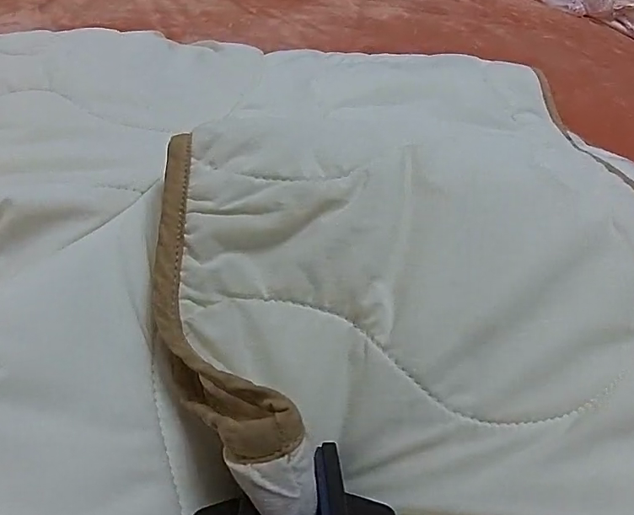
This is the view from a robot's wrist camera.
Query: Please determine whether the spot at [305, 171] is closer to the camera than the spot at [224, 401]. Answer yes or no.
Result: No
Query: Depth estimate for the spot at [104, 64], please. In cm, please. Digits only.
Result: 21.1
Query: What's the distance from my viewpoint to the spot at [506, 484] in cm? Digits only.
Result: 10.2
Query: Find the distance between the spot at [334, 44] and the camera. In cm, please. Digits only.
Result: 35.9
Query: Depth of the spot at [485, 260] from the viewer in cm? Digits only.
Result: 13.4
